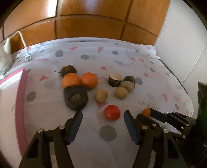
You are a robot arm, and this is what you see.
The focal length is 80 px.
### Does the red tomato at (112, 114) surpass 3 in in width?
Nope

